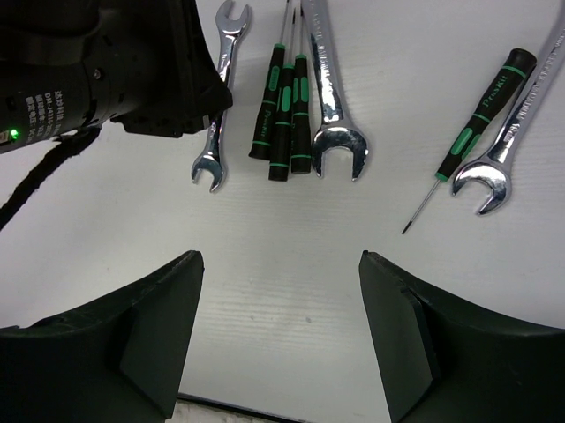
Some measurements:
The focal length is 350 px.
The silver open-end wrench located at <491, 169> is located 185 mm from the end effector's fingertips.
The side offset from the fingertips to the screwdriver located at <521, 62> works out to 158 mm to the right.
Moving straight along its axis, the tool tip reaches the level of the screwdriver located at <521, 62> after 140 mm.
